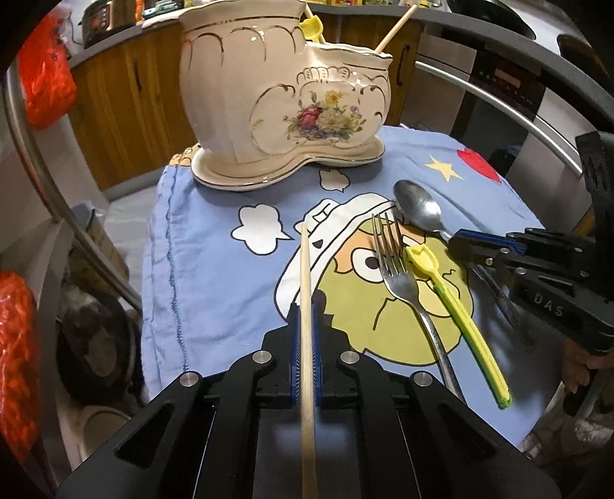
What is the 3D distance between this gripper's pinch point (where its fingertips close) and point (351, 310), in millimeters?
26

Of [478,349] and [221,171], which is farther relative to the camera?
[221,171]

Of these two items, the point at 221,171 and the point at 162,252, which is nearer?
the point at 162,252

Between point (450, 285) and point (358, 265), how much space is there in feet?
0.235

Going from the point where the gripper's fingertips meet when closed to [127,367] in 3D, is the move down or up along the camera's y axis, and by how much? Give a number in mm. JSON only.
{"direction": "down", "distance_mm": 221}

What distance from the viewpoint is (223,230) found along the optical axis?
6.39 inches

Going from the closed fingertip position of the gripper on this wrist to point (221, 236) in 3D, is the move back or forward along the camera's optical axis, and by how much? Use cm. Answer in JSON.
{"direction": "forward", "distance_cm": 2.8}

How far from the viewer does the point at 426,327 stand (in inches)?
4.91

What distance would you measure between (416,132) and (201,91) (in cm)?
31.0

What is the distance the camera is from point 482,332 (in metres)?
0.125

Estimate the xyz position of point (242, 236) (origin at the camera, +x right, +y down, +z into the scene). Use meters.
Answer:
(-0.046, -0.012, 0.160)

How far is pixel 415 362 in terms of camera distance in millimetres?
115

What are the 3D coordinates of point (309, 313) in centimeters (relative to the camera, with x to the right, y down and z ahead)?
(0.1, 2.9, 11.5)

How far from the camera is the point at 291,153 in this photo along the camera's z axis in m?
0.174

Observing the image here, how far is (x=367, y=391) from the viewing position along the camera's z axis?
6.1 cm

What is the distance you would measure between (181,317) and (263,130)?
4.92 inches

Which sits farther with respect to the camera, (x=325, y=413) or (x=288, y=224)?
(x=288, y=224)

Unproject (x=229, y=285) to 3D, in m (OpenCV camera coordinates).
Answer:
(-0.047, 0.019, 0.136)

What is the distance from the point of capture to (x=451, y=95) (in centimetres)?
41.9

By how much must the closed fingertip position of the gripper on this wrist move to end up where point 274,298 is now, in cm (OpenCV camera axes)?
(-1.9, -0.9, 0.4)

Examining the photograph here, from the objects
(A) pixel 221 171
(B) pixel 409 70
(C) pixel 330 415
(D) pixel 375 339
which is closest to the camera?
(C) pixel 330 415

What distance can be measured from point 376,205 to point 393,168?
0.238ft

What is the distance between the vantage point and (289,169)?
0.174 metres

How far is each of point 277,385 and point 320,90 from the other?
0.171m

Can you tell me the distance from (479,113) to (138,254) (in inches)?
45.56

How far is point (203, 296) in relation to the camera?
12.9 cm

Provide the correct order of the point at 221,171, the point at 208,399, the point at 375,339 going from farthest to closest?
the point at 221,171 → the point at 375,339 → the point at 208,399
